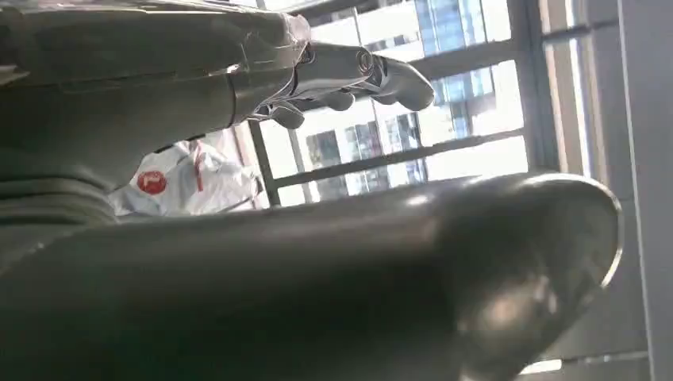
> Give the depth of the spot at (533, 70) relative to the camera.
about 7.6 feet
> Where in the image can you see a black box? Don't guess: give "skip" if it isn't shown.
skip
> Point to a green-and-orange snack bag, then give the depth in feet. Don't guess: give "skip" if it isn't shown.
skip
